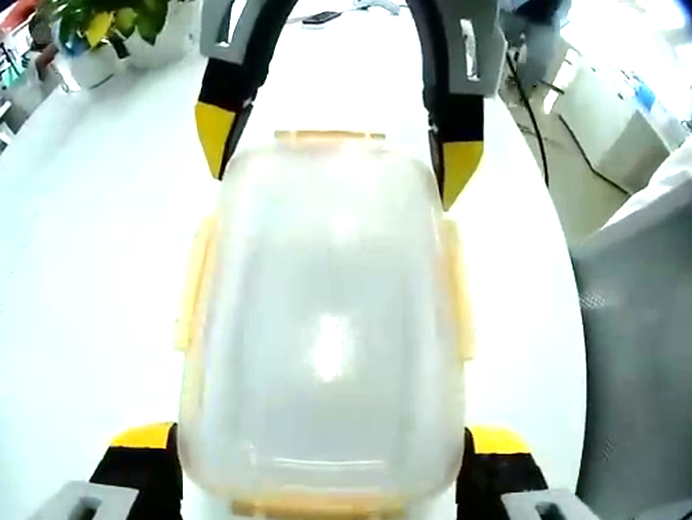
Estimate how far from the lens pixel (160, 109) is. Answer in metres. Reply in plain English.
That's 0.286 metres.
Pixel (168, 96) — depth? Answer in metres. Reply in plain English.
Somewhere near 0.300 metres.
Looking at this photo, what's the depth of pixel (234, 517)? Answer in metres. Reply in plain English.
0.112 metres or so.
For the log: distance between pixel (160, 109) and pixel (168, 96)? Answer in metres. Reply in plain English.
It's about 0.032 metres.
